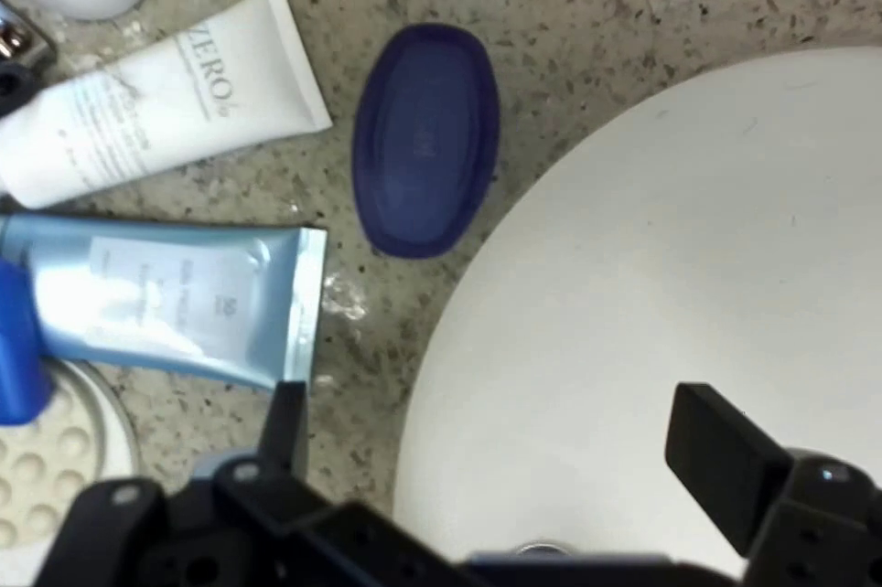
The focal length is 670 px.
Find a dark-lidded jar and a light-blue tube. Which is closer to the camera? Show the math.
Dark-lidded jar: at (424, 143), depth ≈ 15.8 cm
Light-blue tube: at (164, 296), depth ≈ 20.4 cm
Comparison: 15.8 < 20.4
Closer to the camera: dark-lidded jar
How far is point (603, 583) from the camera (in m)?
0.091
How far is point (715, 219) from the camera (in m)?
0.219
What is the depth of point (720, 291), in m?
0.224
